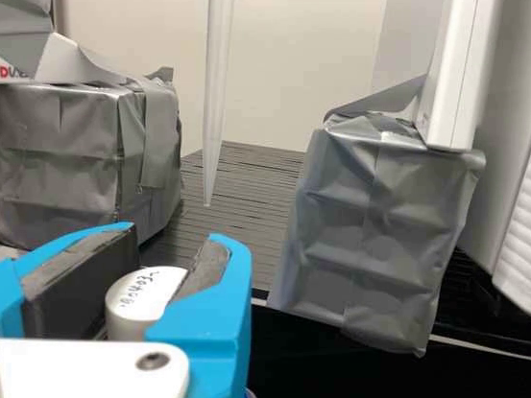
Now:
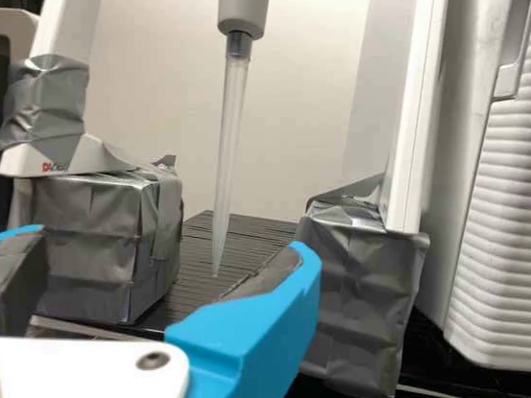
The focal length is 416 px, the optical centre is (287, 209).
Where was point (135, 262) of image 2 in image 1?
[119, 189]
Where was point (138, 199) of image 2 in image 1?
[115, 111]
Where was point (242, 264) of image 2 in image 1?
[253, 196]
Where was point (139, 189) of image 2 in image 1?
[115, 98]
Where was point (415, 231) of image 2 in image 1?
[467, 147]
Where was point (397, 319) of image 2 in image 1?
[434, 261]
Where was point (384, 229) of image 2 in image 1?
[424, 145]
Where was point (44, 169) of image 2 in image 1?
[2, 74]
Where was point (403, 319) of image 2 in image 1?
[443, 261]
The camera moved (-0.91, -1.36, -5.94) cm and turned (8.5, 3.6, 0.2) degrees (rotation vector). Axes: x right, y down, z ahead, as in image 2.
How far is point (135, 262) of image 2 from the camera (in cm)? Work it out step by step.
Same point in image 1: (119, 189)
Lens distortion: small
Corrected for the turn = (119, 189) rotated by (-8.5, -3.6, -0.2) degrees = (87, 252)
Disparity in x = 87 − 135 = -48 px
Pixels from centre = 87 − 287 = -200 px
Depth = (focal length × move right − pixels from centre × move ahead) ÷ disparity = (416 × (-0.91) − (-200) × (-5.94)) ÷ (-48) = (-378.56 − 1188) ÷ (-48) = -1566.56 ÷ (-48) = 32.6 cm
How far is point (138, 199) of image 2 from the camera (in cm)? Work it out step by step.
Same point in image 1: (115, 111)
Lens distortion: small
Corrected for the turn = (115, 111) rotated by (-8.5, -3.6, -0.2) degrees = (88, 173)
Disparity in x = 88 − 138 = -50 px
Pixels from centre = 88 − 287 = -199 px
Depth = (focal length × move right − pixels from centre × move ahead) ÷ disparity = (416 × (-0.91) − (-199) × (-5.94)) ÷ (-50) = (-378.56 − 1182.06) ÷ (-50) = -1560.62 ÷ (-50) = 31.2 cm
